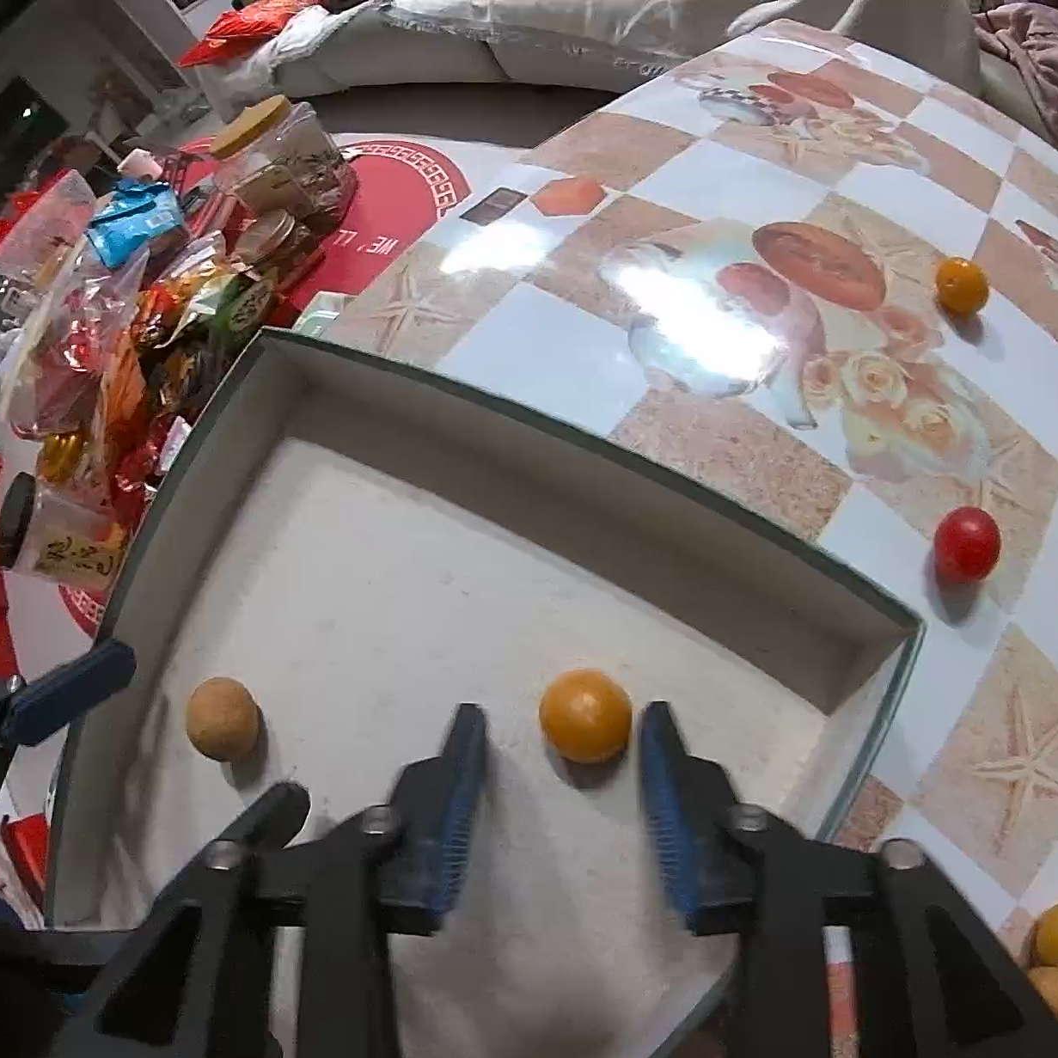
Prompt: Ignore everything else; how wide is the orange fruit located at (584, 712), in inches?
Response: about 0.8 inches

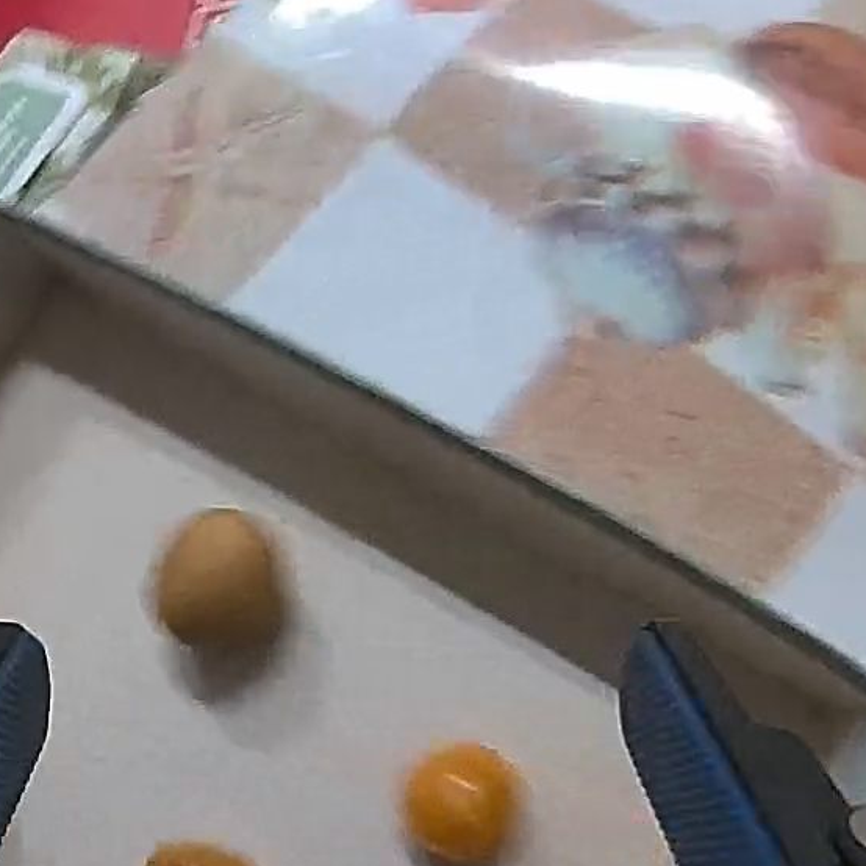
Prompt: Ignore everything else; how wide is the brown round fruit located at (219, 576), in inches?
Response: about 1.0 inches

